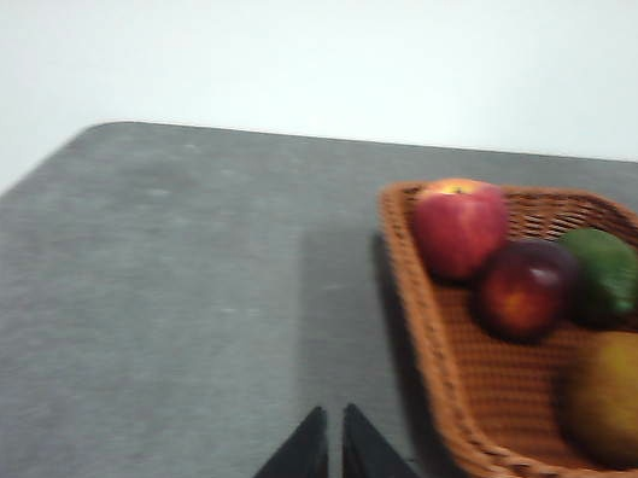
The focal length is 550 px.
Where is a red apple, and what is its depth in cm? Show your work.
Position in the image: (461, 226)
Opposite edges: (460, 179), (460, 280)
Size in the image = 280 − 179 = 101 px
True size ≈ 7.4 cm
Distance from the camera = focal length × true size / size in the image = 550 × 7.4 / 101 = 40.3 cm
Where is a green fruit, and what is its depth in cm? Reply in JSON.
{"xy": [606, 272], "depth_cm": 35.2}
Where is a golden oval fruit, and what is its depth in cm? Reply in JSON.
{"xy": [636, 398], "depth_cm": 25.7}
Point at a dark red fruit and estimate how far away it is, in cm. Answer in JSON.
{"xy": [525, 287], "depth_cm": 33.0}
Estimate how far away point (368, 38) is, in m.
0.655
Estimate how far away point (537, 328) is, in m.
0.341
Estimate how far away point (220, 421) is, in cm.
29.3
